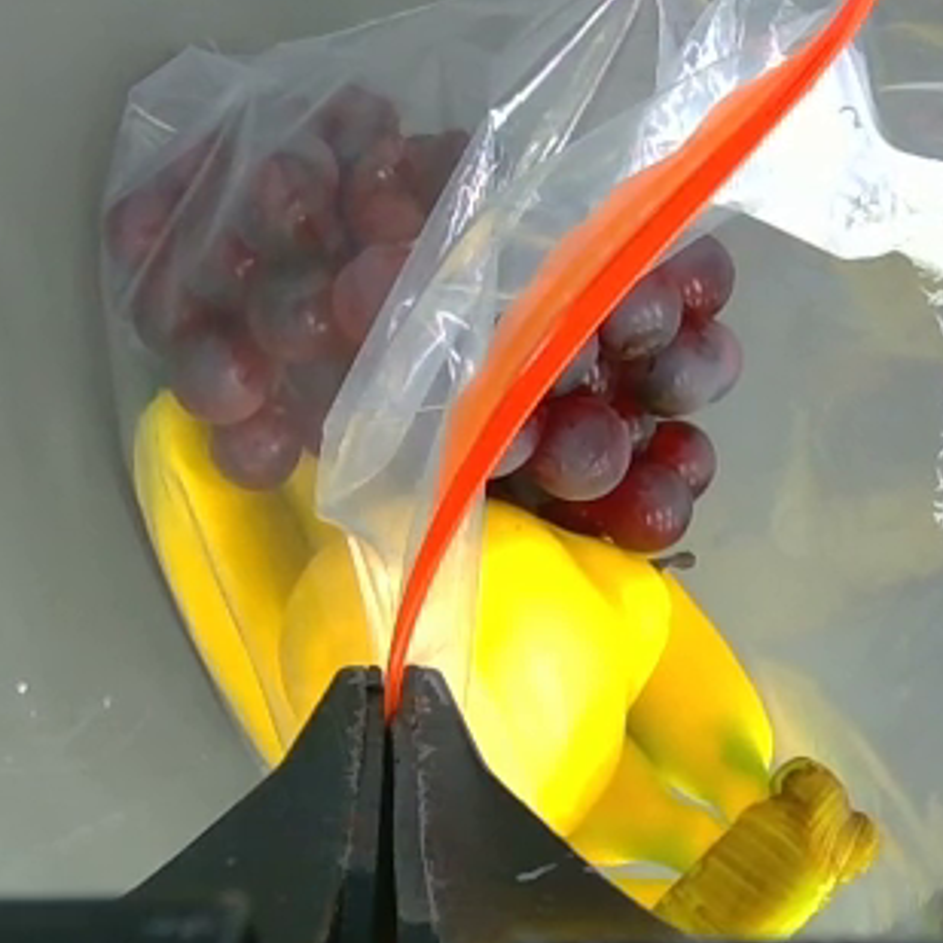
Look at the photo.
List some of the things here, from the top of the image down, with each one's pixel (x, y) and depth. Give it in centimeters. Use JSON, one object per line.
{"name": "red grape bunch", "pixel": [254, 282], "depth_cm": 26.5}
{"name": "yellow banana", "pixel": [297, 492], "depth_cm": 26.4}
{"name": "yellow banana", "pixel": [230, 556], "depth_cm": 26.8}
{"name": "yellow lemon", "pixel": [544, 694], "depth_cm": 23.8}
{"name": "yellow banana", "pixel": [697, 718], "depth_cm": 27.3}
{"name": "yellow banana", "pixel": [639, 816], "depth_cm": 26.3}

